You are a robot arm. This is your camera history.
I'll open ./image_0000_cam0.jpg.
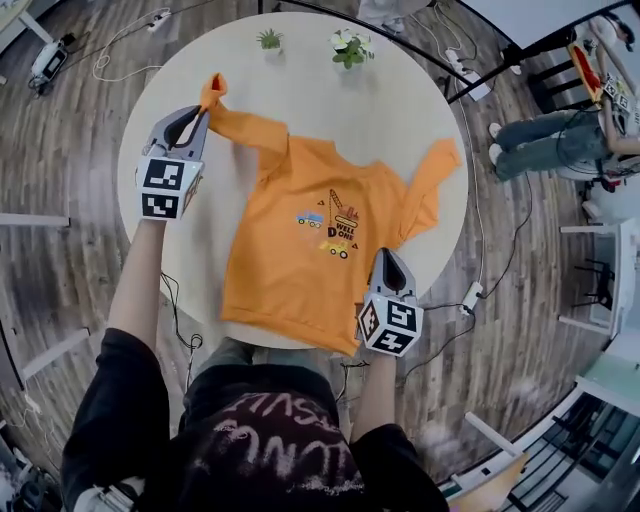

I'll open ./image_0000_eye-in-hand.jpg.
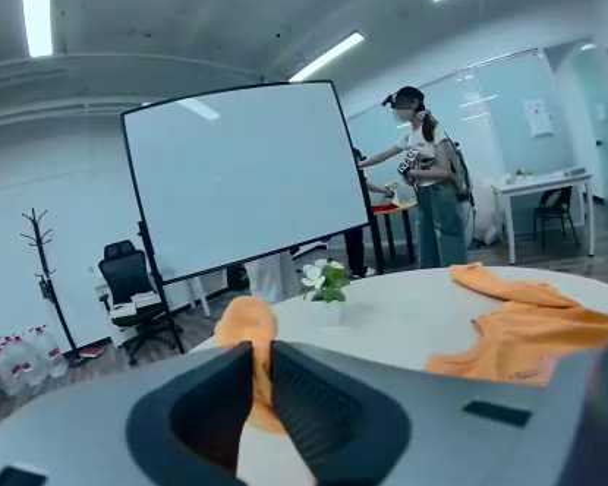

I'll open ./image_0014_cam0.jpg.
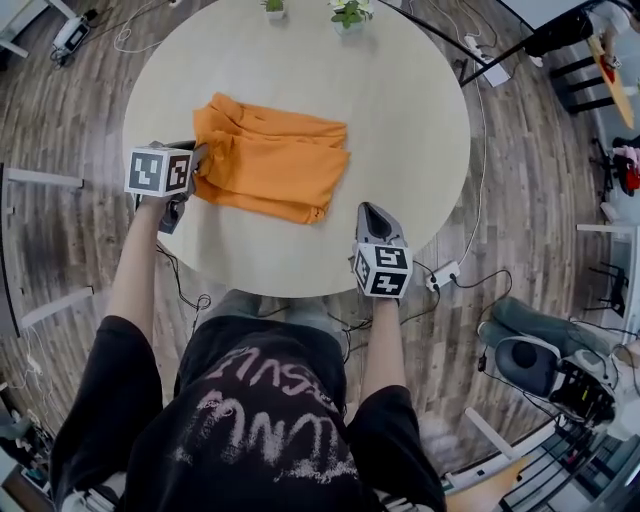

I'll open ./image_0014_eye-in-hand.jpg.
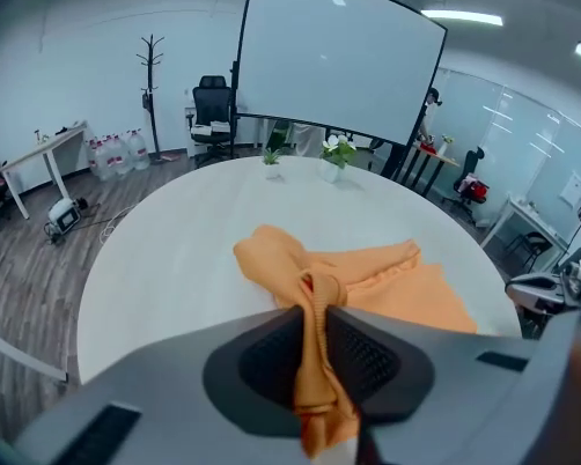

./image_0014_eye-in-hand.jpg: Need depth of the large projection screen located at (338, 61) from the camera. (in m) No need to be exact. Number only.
0.7
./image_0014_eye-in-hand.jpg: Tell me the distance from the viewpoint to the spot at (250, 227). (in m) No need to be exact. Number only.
0.4
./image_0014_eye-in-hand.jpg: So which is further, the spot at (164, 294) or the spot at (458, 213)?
spot at (458, 213)
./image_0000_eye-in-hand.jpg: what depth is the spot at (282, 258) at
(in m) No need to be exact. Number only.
1.5
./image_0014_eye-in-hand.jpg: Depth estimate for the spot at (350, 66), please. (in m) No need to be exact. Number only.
0.7
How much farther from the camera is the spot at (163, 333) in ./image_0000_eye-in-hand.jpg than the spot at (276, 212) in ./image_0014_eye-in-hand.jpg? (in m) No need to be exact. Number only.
1.6
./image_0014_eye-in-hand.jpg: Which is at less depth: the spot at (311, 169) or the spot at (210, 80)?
spot at (311, 169)
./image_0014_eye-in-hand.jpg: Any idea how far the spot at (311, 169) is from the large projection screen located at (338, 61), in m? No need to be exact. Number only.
0.7
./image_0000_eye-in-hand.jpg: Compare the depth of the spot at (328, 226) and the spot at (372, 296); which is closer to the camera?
spot at (372, 296)
